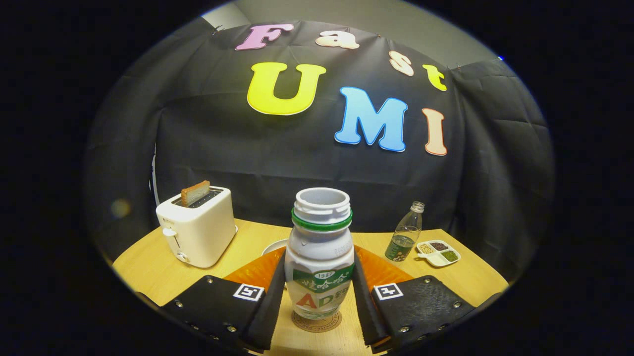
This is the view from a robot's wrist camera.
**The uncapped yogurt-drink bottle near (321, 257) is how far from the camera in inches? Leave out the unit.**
3.8

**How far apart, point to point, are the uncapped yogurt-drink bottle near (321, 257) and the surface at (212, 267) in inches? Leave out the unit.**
14.4

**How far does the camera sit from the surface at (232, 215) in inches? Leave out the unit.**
16.3

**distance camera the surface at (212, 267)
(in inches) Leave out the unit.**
10.9

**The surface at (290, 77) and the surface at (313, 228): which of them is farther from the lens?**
surface at (290, 77)

